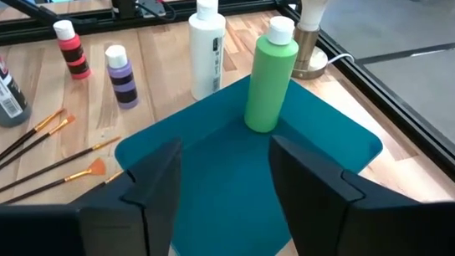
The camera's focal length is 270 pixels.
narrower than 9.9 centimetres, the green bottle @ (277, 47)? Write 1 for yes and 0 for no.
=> 1
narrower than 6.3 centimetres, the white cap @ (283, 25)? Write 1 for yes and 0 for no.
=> 1
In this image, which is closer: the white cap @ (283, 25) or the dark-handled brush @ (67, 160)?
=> Looks like the white cap.
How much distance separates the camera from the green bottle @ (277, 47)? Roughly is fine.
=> I'd say 31 centimetres.
